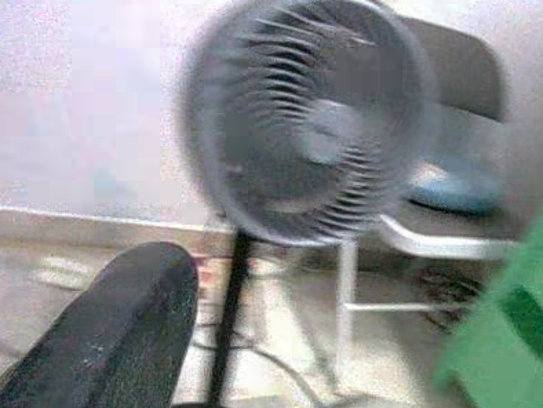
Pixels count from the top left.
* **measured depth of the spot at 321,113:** 54 centimeters.
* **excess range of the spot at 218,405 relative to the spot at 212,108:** 30 centimeters.
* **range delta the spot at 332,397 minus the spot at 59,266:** -17 centimeters.
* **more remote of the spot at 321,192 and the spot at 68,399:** The spot at 321,192.
